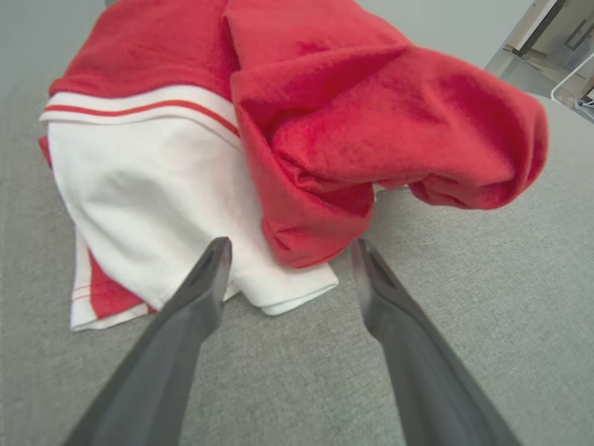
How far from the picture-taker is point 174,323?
0.235 ft

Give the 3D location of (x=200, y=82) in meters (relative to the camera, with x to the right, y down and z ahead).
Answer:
(-0.042, -0.062, 0.130)

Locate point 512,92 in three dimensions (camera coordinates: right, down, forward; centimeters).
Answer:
(7.2, -4.3, 10.3)

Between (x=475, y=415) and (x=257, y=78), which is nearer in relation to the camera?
(x=475, y=415)

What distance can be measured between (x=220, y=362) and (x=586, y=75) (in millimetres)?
4099

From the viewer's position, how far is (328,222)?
12.6 cm

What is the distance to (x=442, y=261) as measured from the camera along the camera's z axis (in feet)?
0.649

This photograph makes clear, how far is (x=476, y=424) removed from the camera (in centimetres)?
5.4

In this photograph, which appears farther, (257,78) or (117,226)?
(117,226)

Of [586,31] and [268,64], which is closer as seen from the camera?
[268,64]

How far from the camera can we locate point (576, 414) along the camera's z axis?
0.532 feet

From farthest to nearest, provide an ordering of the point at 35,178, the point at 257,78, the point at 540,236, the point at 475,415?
the point at 540,236 → the point at 35,178 → the point at 257,78 → the point at 475,415

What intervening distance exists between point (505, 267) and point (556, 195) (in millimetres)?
160

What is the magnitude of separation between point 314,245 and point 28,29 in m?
0.576

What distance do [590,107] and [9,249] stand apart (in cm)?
410.1

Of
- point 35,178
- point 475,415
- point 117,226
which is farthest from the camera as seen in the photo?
point 35,178

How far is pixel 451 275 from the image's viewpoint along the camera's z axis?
0.193m

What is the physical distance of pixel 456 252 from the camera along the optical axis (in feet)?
0.681

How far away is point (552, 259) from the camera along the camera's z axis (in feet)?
0.779

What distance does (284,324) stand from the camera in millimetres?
141

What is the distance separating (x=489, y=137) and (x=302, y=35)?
77 mm

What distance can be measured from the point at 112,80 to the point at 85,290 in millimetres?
98

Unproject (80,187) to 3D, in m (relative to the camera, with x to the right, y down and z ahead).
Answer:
(-0.091, -0.015, 0.121)
